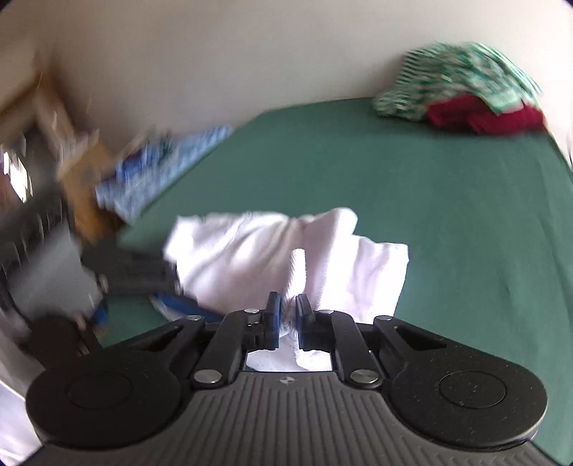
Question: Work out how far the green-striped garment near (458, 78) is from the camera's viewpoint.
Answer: The estimated depth of the green-striped garment near (458, 78) from the camera is 32.9 cm.

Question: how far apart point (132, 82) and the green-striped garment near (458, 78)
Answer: Measured point to point, point (132, 82) and the green-striped garment near (458, 78) are 134.4 cm apart.

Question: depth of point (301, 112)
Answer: The distance between the lens and point (301, 112) is 68.3 cm.

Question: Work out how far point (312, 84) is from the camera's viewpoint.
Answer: Measured from the camera, point (312, 84) is 66.6 cm away.

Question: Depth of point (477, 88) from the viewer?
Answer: The depth of point (477, 88) is 30.1 cm.

